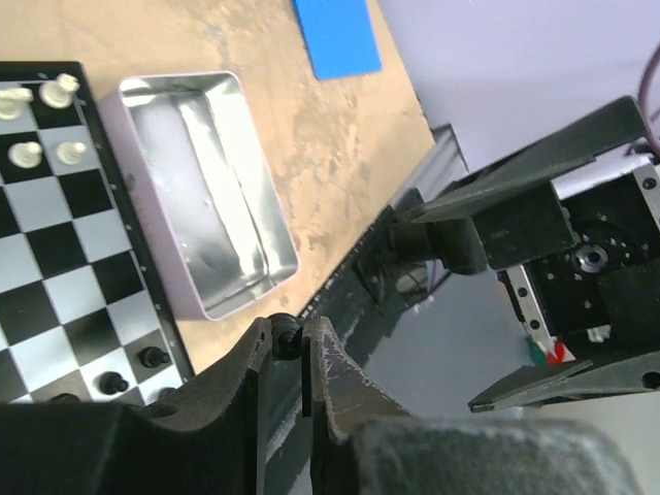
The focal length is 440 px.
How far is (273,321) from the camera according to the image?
137 mm

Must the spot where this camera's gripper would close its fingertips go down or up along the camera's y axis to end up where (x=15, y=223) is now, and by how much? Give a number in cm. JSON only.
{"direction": "up", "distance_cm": 4.2}

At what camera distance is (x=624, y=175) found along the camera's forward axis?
23.2cm

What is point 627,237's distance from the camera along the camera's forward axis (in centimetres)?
23.5

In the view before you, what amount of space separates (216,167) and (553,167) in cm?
29.2

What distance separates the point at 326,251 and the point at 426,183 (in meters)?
0.27

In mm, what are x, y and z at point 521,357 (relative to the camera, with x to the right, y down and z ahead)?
(399, 230, 930)

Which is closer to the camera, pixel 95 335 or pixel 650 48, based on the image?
pixel 95 335

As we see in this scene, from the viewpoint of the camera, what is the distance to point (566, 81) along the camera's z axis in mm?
667

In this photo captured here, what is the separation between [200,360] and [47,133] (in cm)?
21.0

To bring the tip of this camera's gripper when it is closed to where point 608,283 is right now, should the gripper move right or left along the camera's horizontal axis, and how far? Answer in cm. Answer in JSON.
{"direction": "right", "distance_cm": 15.5}

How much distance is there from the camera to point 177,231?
0.38 m

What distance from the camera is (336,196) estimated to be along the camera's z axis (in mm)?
546

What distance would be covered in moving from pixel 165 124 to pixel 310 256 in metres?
0.21

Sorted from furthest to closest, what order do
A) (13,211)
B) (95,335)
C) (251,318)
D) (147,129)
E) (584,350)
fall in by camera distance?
1. (251,318)
2. (147,129)
3. (95,335)
4. (13,211)
5. (584,350)

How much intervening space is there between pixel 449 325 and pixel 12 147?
2.014 ft

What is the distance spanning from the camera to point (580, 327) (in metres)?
0.25

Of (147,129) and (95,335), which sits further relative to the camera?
(147,129)

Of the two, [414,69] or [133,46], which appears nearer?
[133,46]

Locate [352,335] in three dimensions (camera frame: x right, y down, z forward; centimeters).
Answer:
(2.6, 10.4, 52.6)

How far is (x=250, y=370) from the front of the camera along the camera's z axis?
9.3 centimetres

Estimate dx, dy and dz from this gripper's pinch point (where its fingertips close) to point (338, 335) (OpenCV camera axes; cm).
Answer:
(2.1, 7.5, 36.3)

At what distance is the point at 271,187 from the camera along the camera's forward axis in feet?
1.32

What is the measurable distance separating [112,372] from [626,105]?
1.127 ft

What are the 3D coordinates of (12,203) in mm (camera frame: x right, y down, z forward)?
(-202, -28, 274)

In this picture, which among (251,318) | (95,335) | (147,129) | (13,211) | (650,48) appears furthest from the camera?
(650,48)

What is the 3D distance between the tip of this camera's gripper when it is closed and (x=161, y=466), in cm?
10.5
